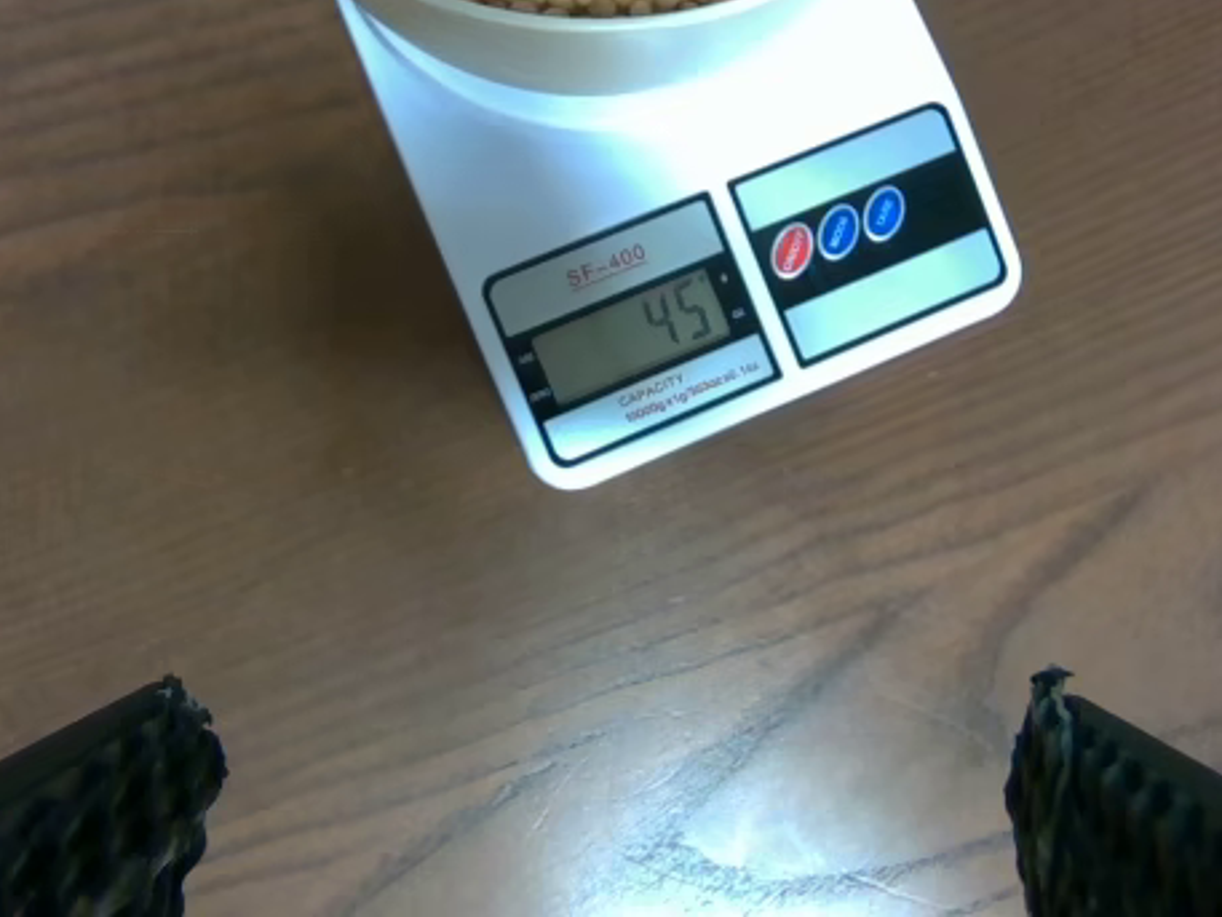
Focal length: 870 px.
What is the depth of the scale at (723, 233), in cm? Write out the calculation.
Physical size ≈ 14.8 cm
Edges: (442, 249), (931, 46)
Size in the image = sqrt((931 - 442)^2 + (249 - 46)^2) = 529 px
Depth = focal length * physical size / size in the image = 870 * 14.8 / 529 = 24.3 cm
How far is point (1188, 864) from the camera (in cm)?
7.2
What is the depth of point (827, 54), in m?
0.241
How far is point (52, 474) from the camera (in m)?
0.240
